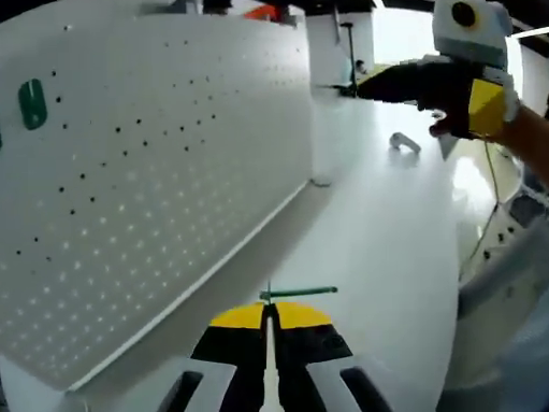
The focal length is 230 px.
Estimate how far from the lens the point at <114, 107> is. No need to be exact.
Answer: about 6 inches
From the camera, how far is the white table at <391, 244>? No need to be exact.
Answer: about 14 inches
From the camera, how far is the point at <200, 245>? No need to be exact.
Answer: about 13 inches
Length of the straight line joining the point at <200, 245> and the white table at <391, 244>? No need to be exact.
Answer: about 13 inches
how far is the point at <282, 235> from the point at <114, 107> in real life
No need to be exact.
Answer: about 13 inches
How much distance separates the camera from the point at <185, 82>? No need to be exact.
Answer: about 9 inches
Compute the depth of the point at <288, 52> in camera coordinates. No need to be exact.
Answer: about 14 inches
Estimate the camera's range to the point at <282, 235>. No need to be exact.
Answer: about 17 inches
